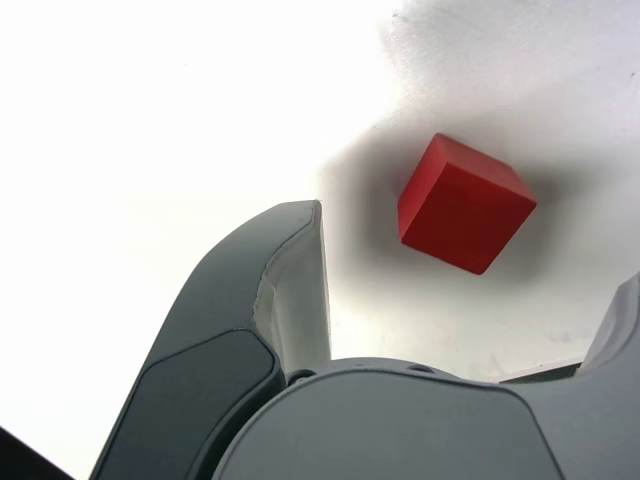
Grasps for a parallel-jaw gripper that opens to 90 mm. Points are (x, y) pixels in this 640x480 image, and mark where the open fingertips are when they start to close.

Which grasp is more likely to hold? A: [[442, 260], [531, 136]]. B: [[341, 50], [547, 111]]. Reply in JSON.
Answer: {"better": "A", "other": "misses"}

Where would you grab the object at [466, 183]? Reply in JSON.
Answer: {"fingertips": [[361, 172], [536, 226]]}

